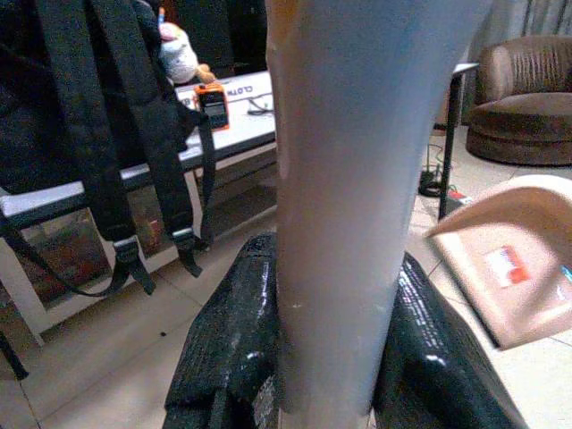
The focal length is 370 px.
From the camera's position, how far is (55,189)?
1.580 ft

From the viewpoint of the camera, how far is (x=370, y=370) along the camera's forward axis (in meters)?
0.066

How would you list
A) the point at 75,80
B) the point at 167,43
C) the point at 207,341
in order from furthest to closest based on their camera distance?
the point at 167,43 > the point at 75,80 > the point at 207,341

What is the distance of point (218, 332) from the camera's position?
0.199ft

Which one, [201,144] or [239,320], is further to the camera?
[201,144]

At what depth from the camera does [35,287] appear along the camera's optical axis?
41.90 inches

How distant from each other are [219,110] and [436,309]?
0.714 m

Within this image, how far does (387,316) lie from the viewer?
6.2cm

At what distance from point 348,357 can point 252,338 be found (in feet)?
0.055

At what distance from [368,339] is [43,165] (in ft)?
1.738

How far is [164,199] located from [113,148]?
0.086 meters

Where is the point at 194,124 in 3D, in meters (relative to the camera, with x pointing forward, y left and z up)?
(0.603, 0.161, 0.151)

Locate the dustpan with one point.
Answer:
(508, 259)

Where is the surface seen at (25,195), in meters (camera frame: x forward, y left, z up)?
(0.471, 0.345, 0.027)

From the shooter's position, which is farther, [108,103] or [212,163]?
[212,163]

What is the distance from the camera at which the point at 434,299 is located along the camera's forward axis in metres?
0.066

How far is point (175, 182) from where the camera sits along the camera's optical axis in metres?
0.469

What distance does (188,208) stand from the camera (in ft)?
1.601
